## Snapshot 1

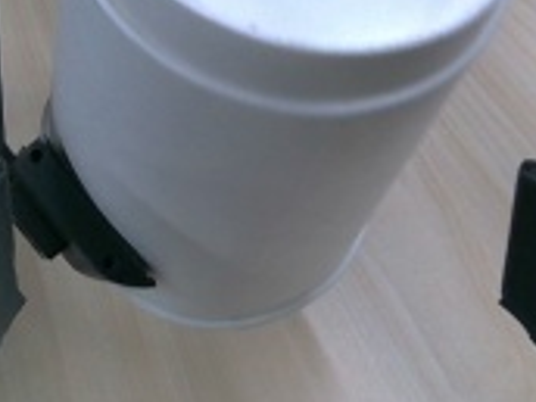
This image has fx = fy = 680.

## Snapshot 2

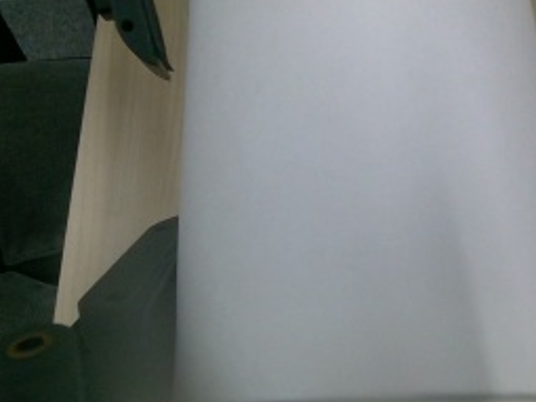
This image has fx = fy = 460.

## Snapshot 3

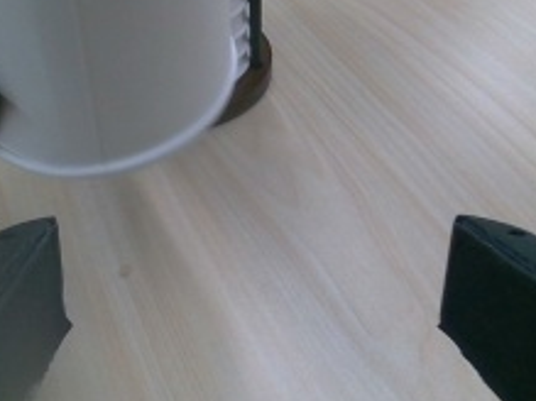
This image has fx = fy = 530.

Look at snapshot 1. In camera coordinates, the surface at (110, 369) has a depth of 245 mm.
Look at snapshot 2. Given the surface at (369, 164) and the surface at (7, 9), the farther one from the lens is the surface at (7, 9).
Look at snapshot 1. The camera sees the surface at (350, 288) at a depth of 263 mm.
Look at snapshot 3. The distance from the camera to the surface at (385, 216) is 262 mm.
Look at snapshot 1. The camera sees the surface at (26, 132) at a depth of 306 mm.
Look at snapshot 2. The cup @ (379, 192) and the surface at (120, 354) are 46 mm apart.
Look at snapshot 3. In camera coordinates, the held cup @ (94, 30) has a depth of 103 mm.
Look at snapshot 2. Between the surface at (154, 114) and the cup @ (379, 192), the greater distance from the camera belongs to the surface at (154, 114).
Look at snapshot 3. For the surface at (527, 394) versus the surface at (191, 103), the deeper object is the surface at (191, 103).
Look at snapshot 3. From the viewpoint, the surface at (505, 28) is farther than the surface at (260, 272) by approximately 109 mm.
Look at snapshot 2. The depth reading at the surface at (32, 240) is 396 mm.
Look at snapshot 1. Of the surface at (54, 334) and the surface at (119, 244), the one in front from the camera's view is the surface at (119, 244).
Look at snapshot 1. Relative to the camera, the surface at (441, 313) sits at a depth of 258 mm.
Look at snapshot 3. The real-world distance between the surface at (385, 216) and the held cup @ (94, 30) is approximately 188 mm.
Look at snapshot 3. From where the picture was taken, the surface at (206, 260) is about 247 mm away.
